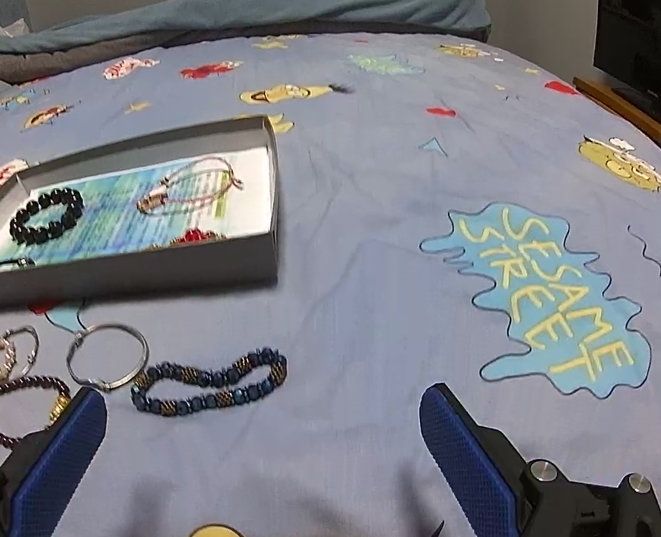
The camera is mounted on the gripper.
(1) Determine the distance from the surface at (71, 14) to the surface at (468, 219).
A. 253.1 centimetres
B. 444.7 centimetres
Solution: A
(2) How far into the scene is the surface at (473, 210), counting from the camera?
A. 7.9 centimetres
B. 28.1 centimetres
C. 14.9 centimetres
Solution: B
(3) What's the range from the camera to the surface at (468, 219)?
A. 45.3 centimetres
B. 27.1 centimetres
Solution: B
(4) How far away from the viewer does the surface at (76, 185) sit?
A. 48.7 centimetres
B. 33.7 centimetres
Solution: B
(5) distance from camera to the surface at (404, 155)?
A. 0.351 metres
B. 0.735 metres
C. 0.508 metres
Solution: A
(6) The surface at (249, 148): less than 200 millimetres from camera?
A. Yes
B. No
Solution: B
